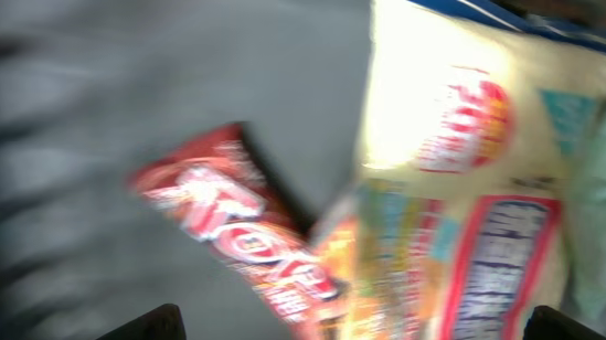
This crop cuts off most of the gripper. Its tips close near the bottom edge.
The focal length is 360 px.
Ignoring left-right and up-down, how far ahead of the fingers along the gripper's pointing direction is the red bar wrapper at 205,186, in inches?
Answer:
2.9
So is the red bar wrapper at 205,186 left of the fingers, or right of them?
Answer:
left
